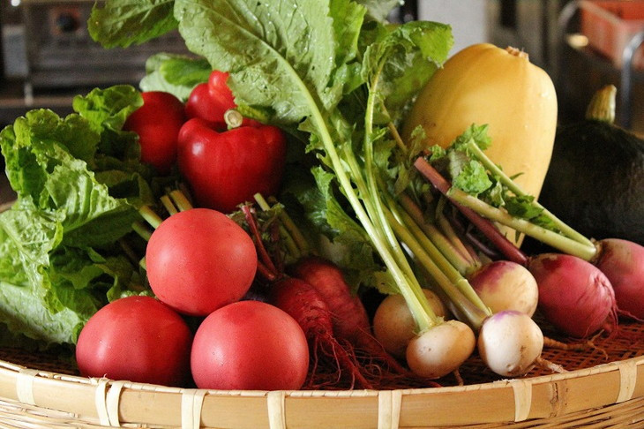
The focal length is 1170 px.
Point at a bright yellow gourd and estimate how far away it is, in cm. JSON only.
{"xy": [496, 107], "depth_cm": 94.0}
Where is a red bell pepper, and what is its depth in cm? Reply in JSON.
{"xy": [230, 162], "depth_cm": 89.2}
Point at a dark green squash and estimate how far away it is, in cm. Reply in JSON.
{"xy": [597, 176], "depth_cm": 98.1}
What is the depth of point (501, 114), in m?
0.939
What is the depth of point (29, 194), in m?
0.859
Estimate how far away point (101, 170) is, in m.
0.884
